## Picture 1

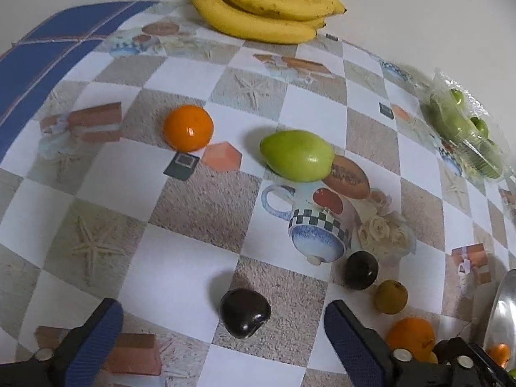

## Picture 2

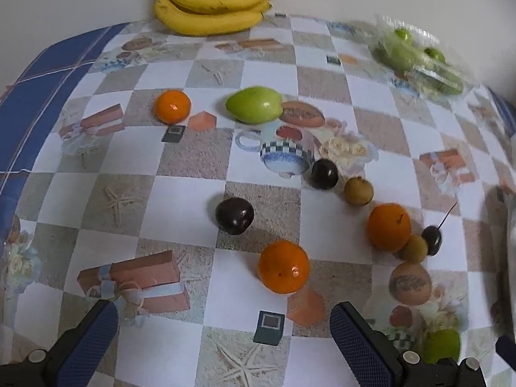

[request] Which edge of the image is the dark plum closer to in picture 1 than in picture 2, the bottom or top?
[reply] bottom
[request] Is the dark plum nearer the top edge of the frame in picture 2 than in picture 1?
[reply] yes
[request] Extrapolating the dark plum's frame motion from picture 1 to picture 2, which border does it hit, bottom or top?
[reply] top
